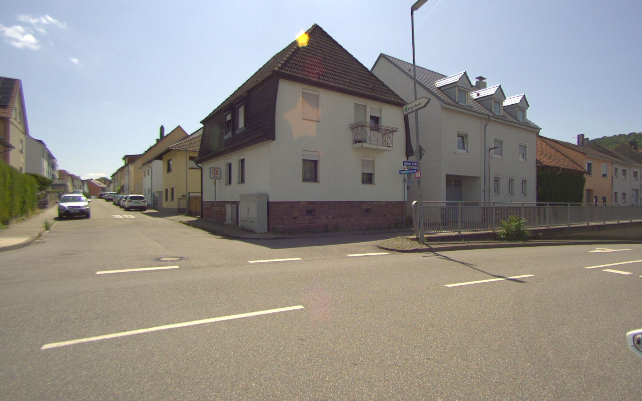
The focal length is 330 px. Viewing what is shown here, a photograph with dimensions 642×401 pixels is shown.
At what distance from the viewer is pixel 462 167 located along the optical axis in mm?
23342

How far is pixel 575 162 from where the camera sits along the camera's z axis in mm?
36263

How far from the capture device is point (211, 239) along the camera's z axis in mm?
12083

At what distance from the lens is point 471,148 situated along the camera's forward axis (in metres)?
23.9

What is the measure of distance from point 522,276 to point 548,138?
129 ft

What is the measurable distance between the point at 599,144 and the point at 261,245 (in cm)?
5788

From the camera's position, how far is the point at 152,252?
28.6ft

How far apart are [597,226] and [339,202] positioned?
17465 millimetres

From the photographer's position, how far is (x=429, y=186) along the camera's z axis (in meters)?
22.1

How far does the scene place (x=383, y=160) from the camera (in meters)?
18.6

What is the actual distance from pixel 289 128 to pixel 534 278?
448 inches

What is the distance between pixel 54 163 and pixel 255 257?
95.3m

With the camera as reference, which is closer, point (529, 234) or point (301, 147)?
point (301, 147)

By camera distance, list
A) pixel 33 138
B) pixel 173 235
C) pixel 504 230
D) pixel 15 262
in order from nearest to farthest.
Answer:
pixel 15 262 < pixel 173 235 < pixel 504 230 < pixel 33 138

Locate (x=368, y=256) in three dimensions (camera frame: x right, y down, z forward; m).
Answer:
(1.22, 1.41, 8.94)

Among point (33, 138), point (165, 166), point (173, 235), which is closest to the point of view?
point (173, 235)

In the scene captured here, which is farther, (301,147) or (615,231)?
(615,231)

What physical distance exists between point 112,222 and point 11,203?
502 centimetres

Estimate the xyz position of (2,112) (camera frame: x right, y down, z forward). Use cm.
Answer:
(-3249, -882, 3334)

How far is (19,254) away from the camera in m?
8.19

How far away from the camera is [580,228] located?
1984cm

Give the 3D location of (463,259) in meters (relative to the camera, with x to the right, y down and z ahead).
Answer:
(3.84, 1.48, 9.02)
